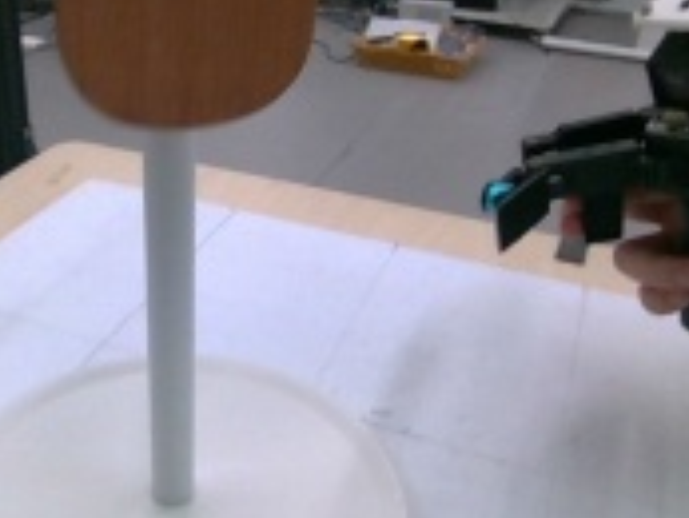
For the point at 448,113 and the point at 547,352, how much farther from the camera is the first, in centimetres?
Roughly 215.6 cm.
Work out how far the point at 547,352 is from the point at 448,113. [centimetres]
Around 221.9 cm, point to point.
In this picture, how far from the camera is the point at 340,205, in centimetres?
About 71.0 cm.
